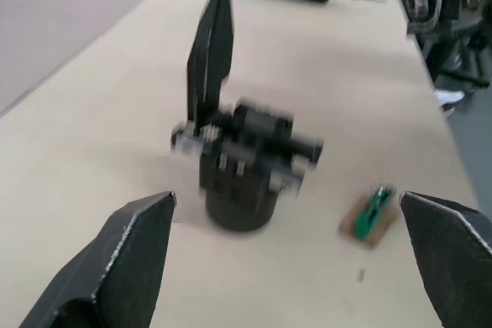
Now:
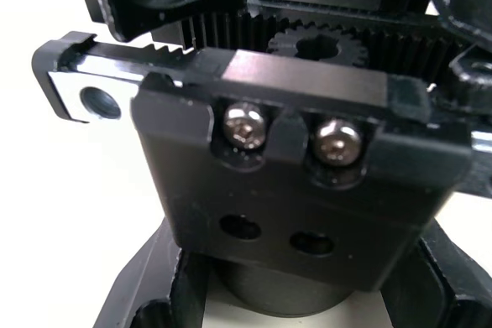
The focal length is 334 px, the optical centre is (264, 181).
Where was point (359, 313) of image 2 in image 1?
[273, 235]
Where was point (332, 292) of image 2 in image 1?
[262, 223]
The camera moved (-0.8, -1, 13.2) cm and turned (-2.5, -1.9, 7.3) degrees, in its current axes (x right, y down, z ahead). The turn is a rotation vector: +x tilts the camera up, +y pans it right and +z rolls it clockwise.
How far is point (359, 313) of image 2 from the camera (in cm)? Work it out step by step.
Same point in image 1: (273, 235)
Lens distortion: small
Without the rotation = (273, 235) rotated by (2.5, 1.9, -7.3) degrees = (290, 218)
Shift in y = 218 − 313 = -95 px
Pixels from centre = 218 − 181 = 37 px
Depth = (focal length × move down − pixels from centre × move ahead) / shift = (334 × (-1) − 37 × 13.2) / (-95) = (-334 − 488.4) / (-95) = -822.4 / (-95) = 8.7 cm
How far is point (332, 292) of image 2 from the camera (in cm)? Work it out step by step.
Same point in image 1: (262, 223)
Lens distortion: small
Without the rotation = (262, 223) rotated by (2.5, 1.9, -7.3) degrees = (277, 208)
Shift in y = 208 − 292 = -84 px
Pixels from centre = 208 − 181 = 27 px
Depth = (focal length × move down − pixels from centre × move ahead) / shift = (334 × (-1) − 27 × 13.2) / (-84) = (-334 − 356.4) / (-84) = -690.4 / (-84) = 8.2 cm
